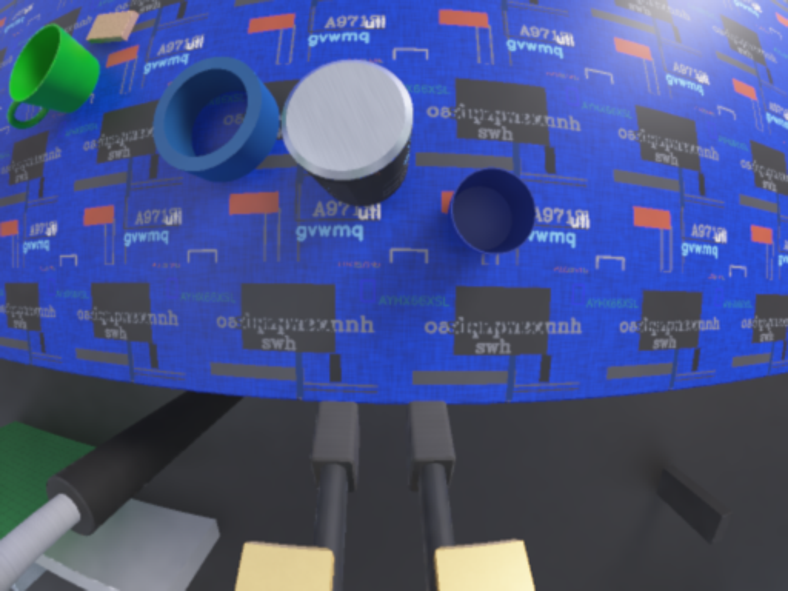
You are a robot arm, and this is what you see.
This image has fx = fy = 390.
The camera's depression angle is 85 deg.
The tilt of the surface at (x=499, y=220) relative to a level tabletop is 0 deg.
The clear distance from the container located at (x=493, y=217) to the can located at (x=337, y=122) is 38mm.
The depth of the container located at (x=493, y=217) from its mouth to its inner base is 47mm.
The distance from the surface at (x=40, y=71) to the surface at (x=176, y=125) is 241mm.
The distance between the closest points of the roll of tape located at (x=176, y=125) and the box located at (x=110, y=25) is 148mm.
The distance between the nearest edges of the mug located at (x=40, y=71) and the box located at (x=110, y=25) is 16mm.
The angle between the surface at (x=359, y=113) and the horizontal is 0 deg.
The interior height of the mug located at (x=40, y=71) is 74mm.
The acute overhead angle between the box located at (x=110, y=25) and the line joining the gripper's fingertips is 15 deg.
